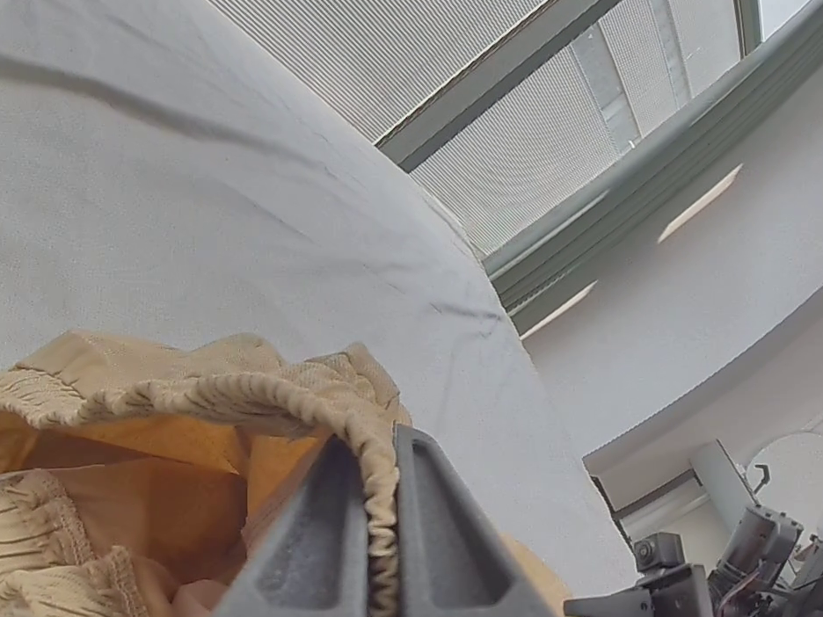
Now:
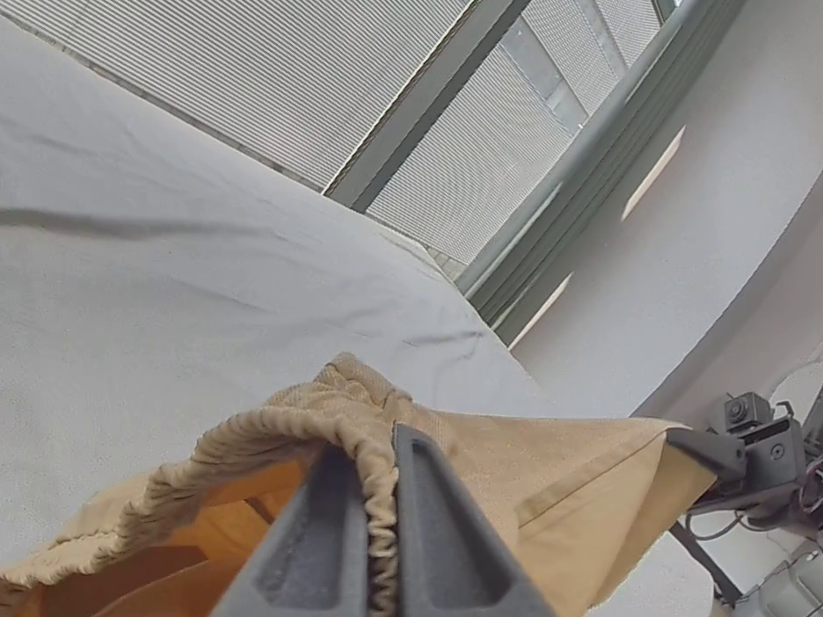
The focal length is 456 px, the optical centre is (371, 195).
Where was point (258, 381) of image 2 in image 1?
[293, 305]
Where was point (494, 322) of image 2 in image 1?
[512, 309]
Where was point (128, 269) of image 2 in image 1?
[185, 165]
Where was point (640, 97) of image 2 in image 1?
[706, 123]
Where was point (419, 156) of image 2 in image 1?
[477, 129]
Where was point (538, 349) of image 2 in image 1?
[549, 345]
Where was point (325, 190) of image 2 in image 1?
[376, 142]
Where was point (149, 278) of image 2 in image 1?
[204, 178]
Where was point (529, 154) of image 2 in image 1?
[584, 154]
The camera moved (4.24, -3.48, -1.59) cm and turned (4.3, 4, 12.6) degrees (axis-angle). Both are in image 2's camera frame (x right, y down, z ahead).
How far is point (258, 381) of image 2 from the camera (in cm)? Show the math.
In image 1: (293, 305)
Lens distortion: too large to triangulate
Estimated depth ≈ 49.9 cm
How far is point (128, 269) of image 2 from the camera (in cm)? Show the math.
In image 1: (185, 165)
Lens distortion: too large to triangulate
Estimated depth ≈ 50.0 cm
